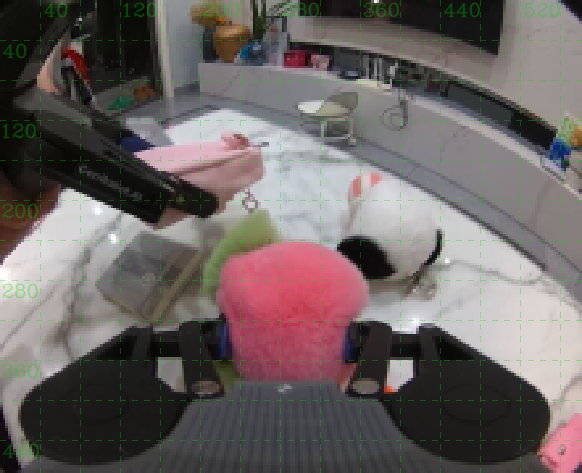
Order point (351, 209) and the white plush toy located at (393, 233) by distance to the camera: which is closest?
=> white plush toy located at (393, 233)
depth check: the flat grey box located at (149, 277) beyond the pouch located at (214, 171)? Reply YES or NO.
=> YES.
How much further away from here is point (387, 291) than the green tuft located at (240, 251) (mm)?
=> 114
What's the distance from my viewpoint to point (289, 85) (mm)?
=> 1514
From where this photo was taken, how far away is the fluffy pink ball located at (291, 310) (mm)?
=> 93
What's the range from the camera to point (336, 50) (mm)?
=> 1409
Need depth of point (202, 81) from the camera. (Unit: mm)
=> 2082
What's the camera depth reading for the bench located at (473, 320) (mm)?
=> 208
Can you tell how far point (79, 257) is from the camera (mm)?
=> 256
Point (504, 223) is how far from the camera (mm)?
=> 946
